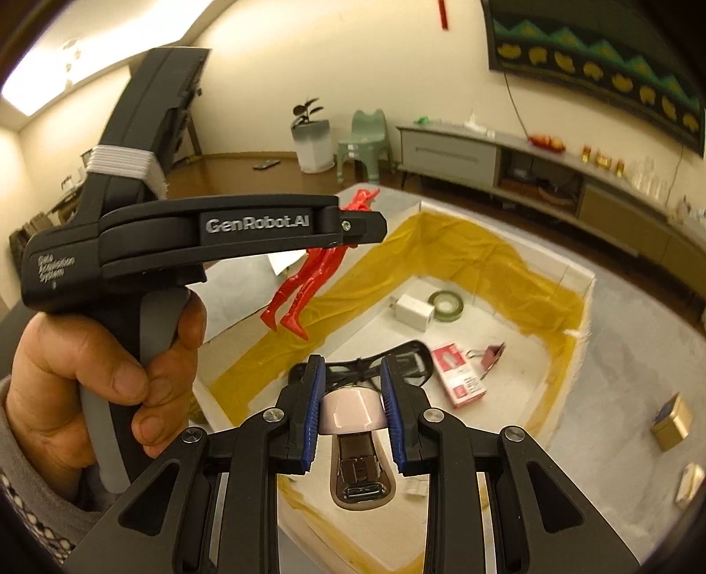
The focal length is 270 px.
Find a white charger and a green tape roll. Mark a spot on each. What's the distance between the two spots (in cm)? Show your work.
White charger: at (414, 311), depth ≈ 29.8 cm
Green tape roll: at (448, 305), depth ≈ 32.1 cm
Offset in the image plane ≈ 5.1 cm
Depth offset = 32.1 - 29.8 = 2.3 cm
Distance = √(offset in the image plane² + depth offset²) = √(5.1² + 2.3²) = 5.6 cm
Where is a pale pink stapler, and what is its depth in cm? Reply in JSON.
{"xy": [351, 413], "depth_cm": 8.8}
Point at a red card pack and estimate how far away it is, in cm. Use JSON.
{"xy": [459, 375], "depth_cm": 23.8}
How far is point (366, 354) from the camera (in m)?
0.290
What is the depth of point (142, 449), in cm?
7.8
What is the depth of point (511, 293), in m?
0.274
